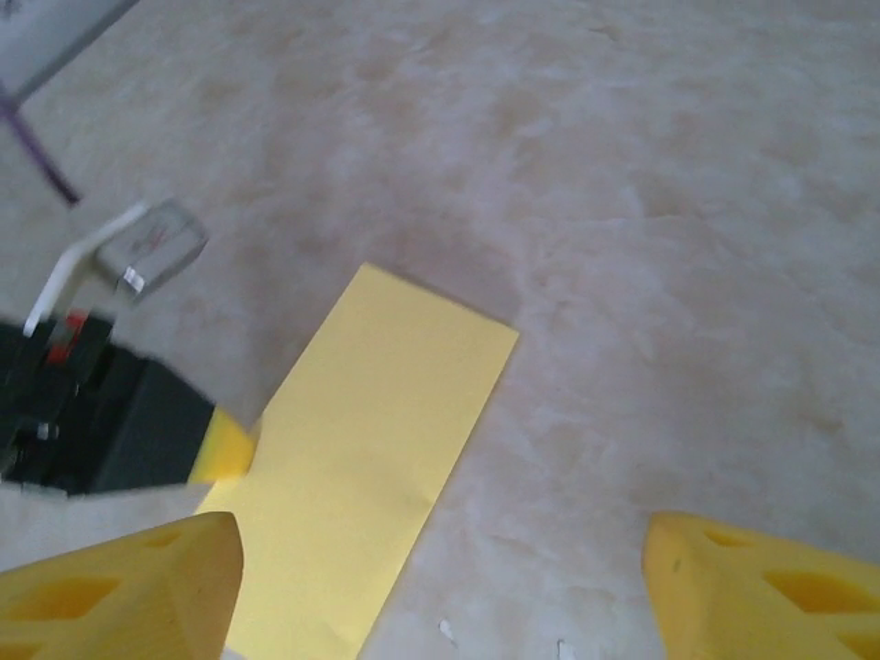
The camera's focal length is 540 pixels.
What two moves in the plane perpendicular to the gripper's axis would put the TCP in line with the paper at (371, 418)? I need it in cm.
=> left 4 centimetres / down 9 centimetres
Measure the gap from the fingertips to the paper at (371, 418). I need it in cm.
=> roughly 20 centimetres
